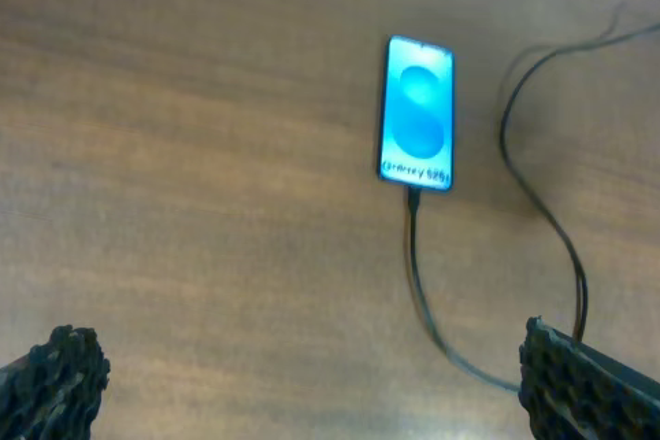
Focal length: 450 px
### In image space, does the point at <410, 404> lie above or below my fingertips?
below

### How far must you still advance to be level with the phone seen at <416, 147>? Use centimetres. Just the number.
33

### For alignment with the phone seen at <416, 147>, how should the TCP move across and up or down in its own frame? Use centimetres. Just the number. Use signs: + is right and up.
[+10, -8]

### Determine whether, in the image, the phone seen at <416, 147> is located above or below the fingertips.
above

